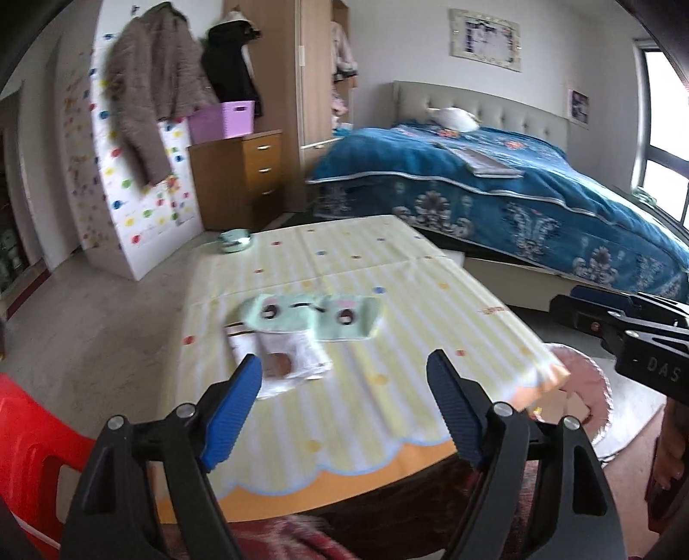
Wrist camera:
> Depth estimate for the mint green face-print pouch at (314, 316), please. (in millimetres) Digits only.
291
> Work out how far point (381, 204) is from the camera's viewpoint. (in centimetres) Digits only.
64.4
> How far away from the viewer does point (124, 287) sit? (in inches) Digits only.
40.3
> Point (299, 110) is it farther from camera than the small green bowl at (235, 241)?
yes
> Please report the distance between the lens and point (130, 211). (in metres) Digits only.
0.924
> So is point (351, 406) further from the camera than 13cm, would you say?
yes
